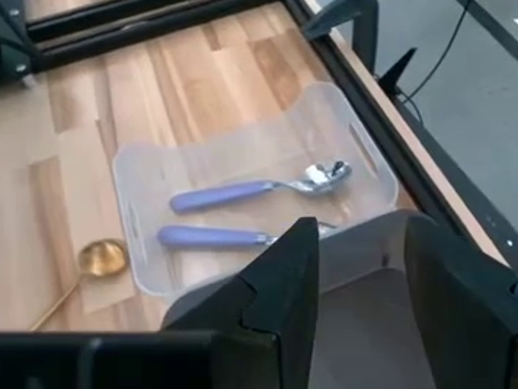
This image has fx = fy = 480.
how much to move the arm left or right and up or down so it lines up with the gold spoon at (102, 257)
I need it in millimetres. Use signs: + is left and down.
+201, +171
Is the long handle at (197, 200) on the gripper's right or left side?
left
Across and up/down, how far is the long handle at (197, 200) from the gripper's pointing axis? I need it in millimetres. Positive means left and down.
+126, +136
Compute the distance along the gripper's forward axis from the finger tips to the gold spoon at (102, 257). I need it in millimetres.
250
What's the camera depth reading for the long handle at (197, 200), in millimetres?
429
